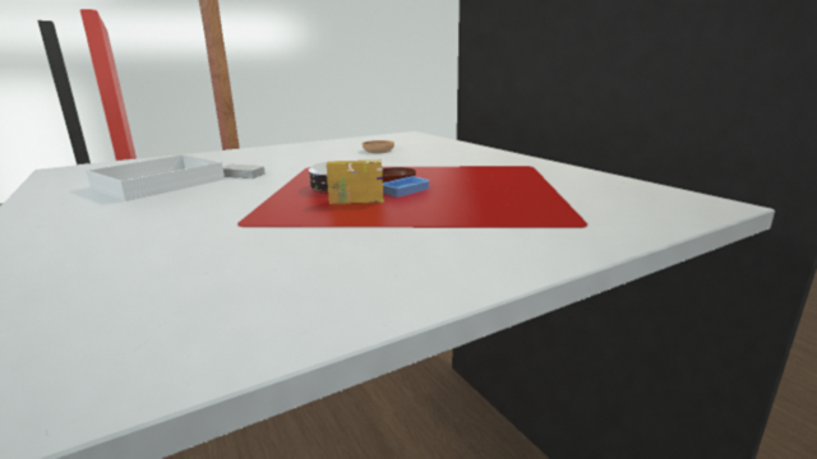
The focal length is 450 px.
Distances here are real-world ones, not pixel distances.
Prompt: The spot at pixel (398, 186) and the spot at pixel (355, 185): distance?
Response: approx. 10 centimetres

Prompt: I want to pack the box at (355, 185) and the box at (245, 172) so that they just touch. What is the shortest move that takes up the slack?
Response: approx. 22 centimetres

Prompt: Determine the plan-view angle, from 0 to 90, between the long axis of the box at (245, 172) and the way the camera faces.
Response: approx. 72 degrees

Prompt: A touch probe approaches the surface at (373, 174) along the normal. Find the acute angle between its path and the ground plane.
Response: approx. 0 degrees

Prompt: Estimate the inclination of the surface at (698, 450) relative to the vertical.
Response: approx. 0 degrees

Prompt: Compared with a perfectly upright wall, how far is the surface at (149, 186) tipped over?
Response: approx. 0 degrees

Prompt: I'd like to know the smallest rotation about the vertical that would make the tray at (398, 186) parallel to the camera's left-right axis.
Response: approx. 43 degrees

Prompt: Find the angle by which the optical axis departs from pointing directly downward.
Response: approx. 70 degrees

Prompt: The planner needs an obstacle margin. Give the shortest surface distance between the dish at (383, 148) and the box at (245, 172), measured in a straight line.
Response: approx. 25 centimetres

